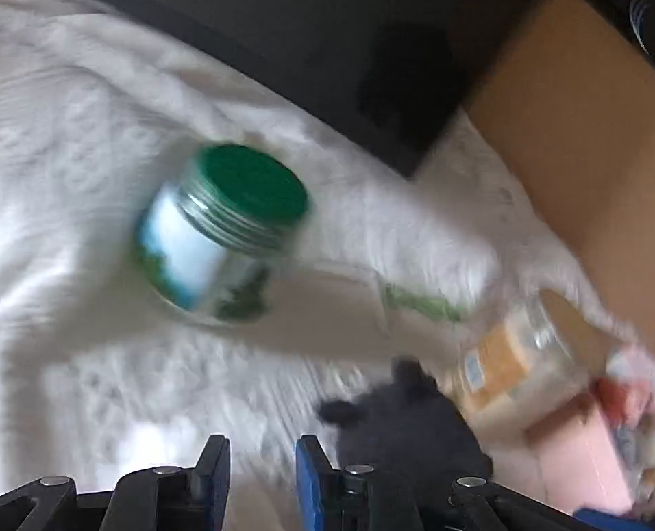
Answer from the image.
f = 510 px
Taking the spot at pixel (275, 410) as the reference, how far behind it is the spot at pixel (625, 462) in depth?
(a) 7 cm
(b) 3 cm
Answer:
a
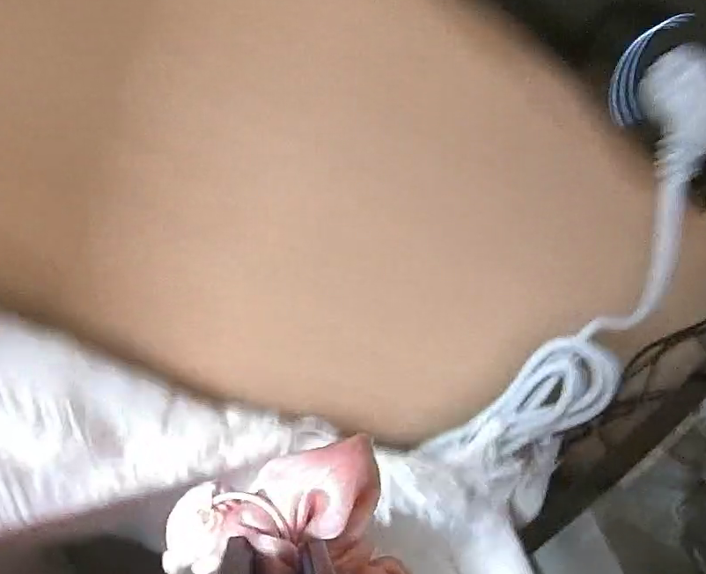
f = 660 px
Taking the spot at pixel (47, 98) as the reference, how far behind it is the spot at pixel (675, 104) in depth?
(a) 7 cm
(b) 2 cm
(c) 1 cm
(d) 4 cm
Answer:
d
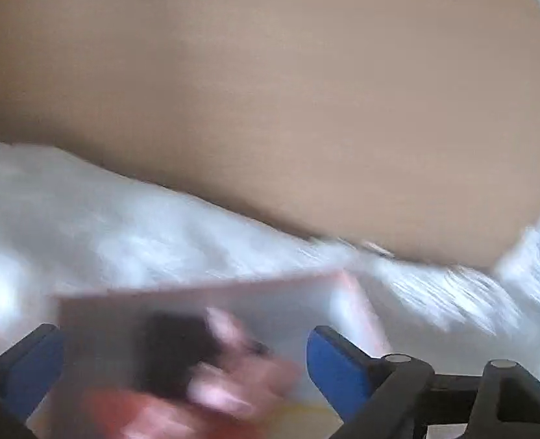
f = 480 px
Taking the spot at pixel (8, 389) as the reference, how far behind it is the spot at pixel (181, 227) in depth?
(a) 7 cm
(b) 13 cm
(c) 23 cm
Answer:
c
